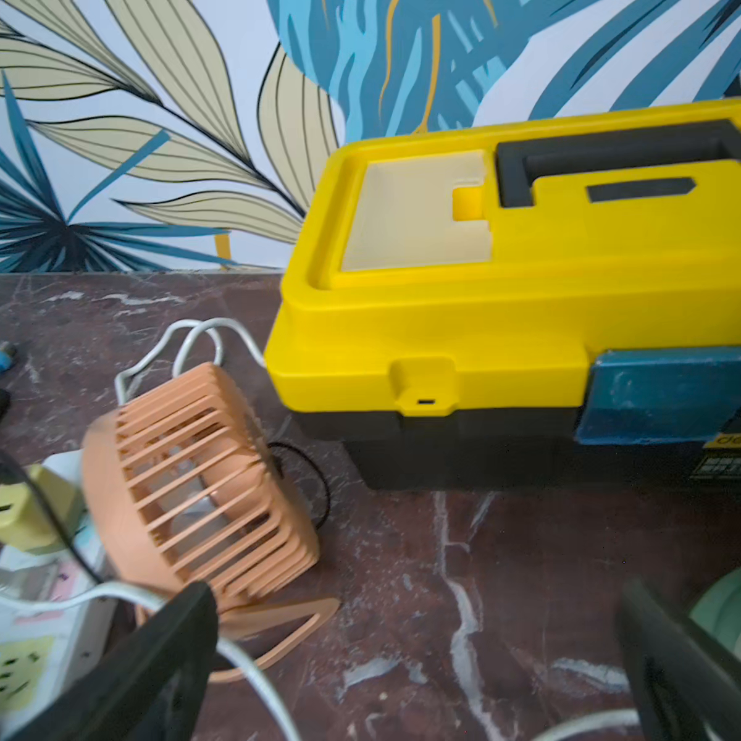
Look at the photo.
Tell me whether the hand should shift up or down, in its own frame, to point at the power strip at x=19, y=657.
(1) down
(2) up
1
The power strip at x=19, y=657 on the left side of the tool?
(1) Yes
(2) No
1
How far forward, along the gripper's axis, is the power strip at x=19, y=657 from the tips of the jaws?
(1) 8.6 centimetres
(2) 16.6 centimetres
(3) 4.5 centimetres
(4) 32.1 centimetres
1
